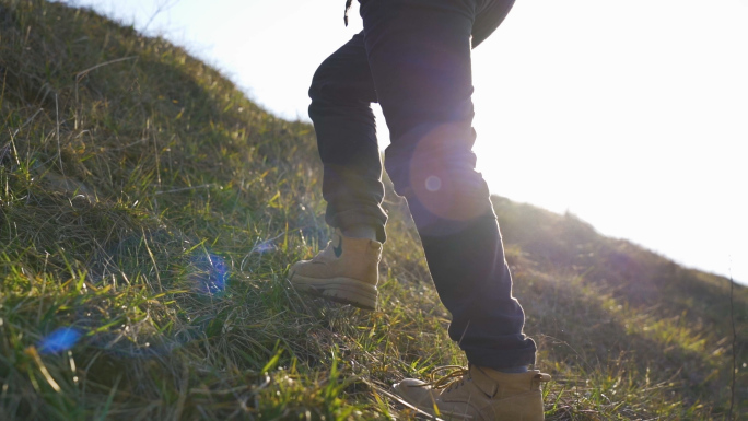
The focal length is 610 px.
### Range to the boot sole at (339,290), in feet? Return JSON.
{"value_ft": 5.9}

